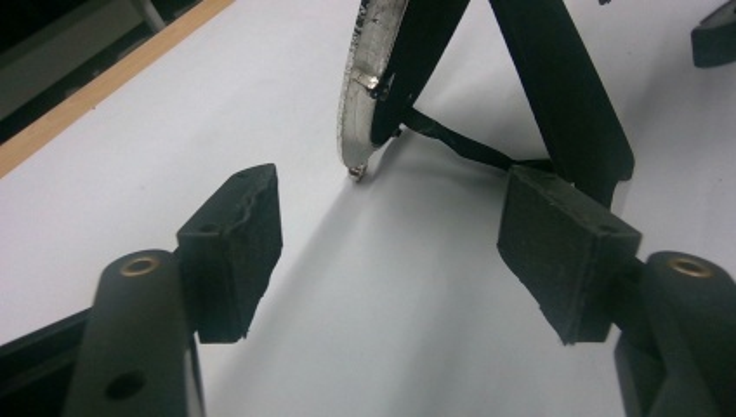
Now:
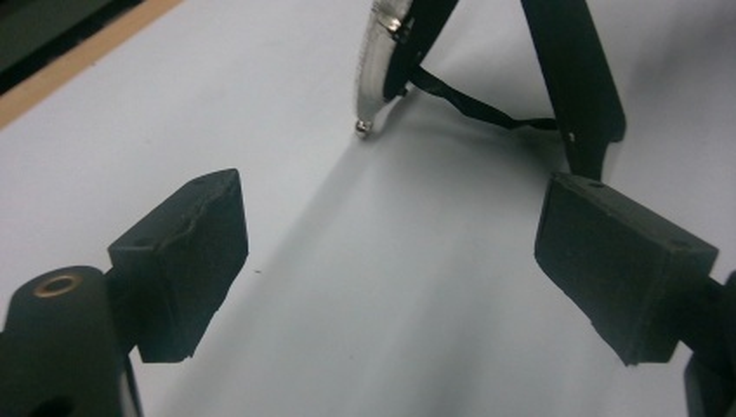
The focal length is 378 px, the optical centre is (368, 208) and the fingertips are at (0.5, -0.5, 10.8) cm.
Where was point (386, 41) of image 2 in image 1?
[365, 98]
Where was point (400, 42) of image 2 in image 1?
[379, 100]
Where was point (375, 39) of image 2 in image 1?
[355, 96]
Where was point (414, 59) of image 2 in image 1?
[405, 102]
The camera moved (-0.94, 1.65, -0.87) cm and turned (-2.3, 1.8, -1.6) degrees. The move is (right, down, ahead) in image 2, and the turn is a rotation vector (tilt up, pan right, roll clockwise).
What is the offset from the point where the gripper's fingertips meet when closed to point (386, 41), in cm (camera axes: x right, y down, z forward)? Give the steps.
Match in image 1: (365, 98)
Lens distortion: small
Corrected for the turn = (365, 98) rotated by (2.3, -1.8, 1.6) degrees = (356, 81)
Disparity in y = 81 − 41 = 40 px
Pixels from centre = 81 − 208 = -127 px
Depth = (focal length × move down − pixels from centre × move ahead) ÷ disparity = (378 × 1.65 − (-127) × (-0.87)) ÷ 40 = (623.7 − 110.49) ÷ 40 = 513.21 ÷ 40 = 12.8 cm
Right of the camera = (x − centre x) × depth ÷ focal length = (386 − 368) × 12.8 ÷ 378 = 0.6 cm
Down from the camera = (y − centre y) × depth ÷ focal length = (41 − 208) × 12.8 ÷ 378 = -5.7 cm
Offset = (right, down, depth) − fingertips = (0.6, -5.7, 12.8) − (0.5, -0.5, 10.8) = (0.1, -5.2, 2.0) cm
Is that point where the fingertips would close? no
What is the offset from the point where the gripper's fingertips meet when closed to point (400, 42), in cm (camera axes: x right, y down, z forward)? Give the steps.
Match in image 1: (379, 100)
Lens distortion: small
Corrected for the turn = (379, 100) rotated by (2.3, -1.8, 1.6) degrees = (370, 84)
Disparity in y = 84 − 42 = 42 px
Pixels from centre = 84 − 208 = -124 px
Depth = (focal length × move down − pixels from centre × move ahead) ÷ disparity = (378 × 1.65 − (-124) × (-0.87)) ÷ 42 = (623.7 − 107.88) ÷ 42 = 515.82 ÷ 42 = 12.3 cm
Right of the camera = (x − centre x) × depth ÷ focal length = (400 − 368) × 12.3 ÷ 378 = 1.0 cm
Down from the camera = (y − centre y) × depth ÷ focal length = (42 − 208) × 12.3 ÷ 378 = -5.4 cm
Offset = (right, down, depth) − fingertips = (1.0, -5.4, 12.3) − (0.5, -0.5, 10.8) = (0.5, -4.9, 1.5) cm
Is that point where the fingertips would close? no
